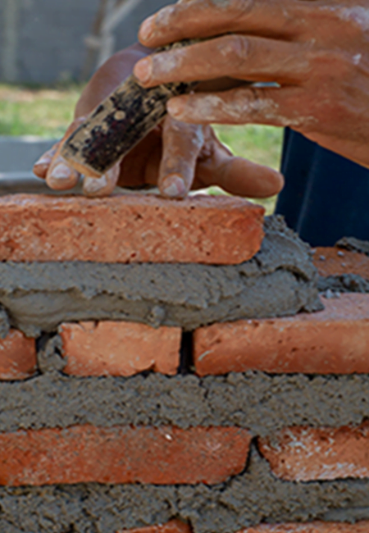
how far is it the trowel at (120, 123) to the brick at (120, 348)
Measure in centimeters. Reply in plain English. The segment joining the trowel at (120, 123) and the brick at (120, 348) has a length of 12.1 cm.
